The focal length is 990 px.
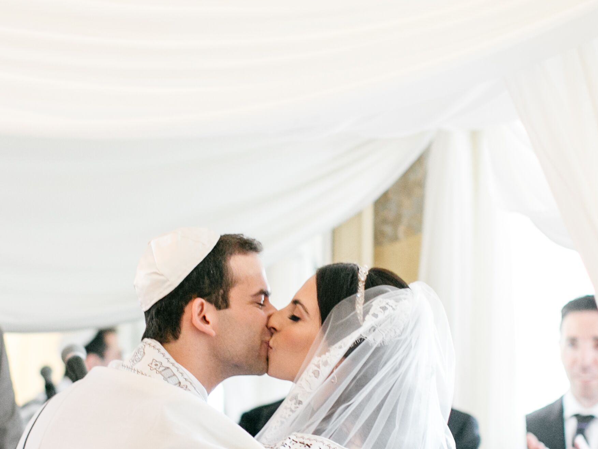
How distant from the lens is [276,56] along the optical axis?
2.08m

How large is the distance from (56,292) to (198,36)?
6.72 ft

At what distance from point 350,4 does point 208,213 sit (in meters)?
1.94

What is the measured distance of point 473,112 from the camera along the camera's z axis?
331cm

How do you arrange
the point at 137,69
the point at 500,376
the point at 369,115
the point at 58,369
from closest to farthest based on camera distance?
the point at 137,69, the point at 369,115, the point at 500,376, the point at 58,369

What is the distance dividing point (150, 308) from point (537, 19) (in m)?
1.07

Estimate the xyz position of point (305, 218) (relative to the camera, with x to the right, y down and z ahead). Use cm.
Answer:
(2, -2, 405)

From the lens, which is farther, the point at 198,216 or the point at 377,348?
the point at 198,216

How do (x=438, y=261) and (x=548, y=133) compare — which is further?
(x=438, y=261)

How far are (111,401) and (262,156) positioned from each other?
6.90ft

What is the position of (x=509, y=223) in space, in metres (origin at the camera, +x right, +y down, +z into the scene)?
(0.78, 0.00, 3.82)

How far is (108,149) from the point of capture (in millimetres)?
3880

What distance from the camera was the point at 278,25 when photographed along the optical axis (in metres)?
2.10

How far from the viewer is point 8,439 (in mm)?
3130

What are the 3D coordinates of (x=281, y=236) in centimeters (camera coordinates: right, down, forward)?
(-7, 5, 404)

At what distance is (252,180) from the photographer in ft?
13.1

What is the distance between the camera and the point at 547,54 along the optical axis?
7.48 feet

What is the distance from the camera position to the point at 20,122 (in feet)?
6.35

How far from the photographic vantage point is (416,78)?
212 centimetres

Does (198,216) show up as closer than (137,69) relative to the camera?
No

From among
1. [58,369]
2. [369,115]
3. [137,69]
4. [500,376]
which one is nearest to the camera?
[137,69]

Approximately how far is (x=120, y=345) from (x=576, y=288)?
2.03 meters

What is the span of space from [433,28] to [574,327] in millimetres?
1804
